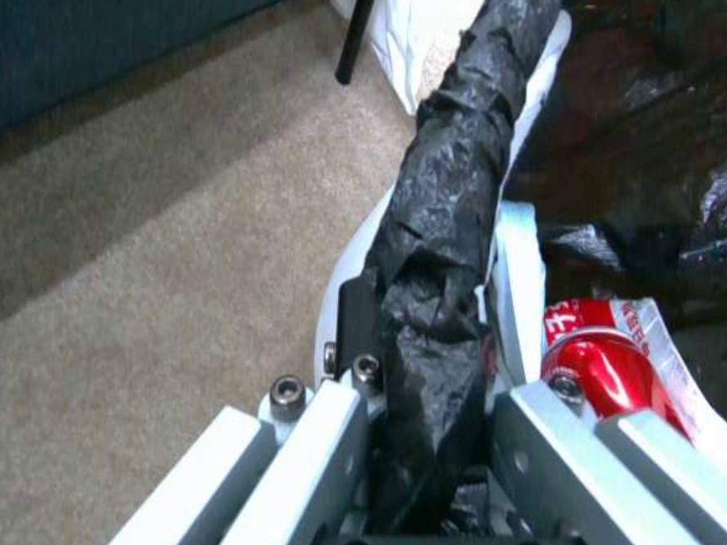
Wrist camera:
Taking depth into account, the point at <136, 388> and the point at <432, 118> are 40 centimeters apart.
Taking depth into account, the point at <492, 422> and the point at <253, 219> are 46 centimeters apart.
Taking depth into account, the point at <75, 500> and the point at <114, 286> are 16 centimeters apart.
Of the point at <546, 451> and the point at <114, 286>, the more remote from the camera is the point at <114, 286>.
Of the point at <432, 118> and the point at <136, 388>, the one nearer the lens is the point at <432, 118>.
The camera depth at the point at <75, 500> is 36 centimeters.
Comparing how far the point at <492, 422> and the point at <253, 219> are from the camera, the nearer is the point at <492, 422>.
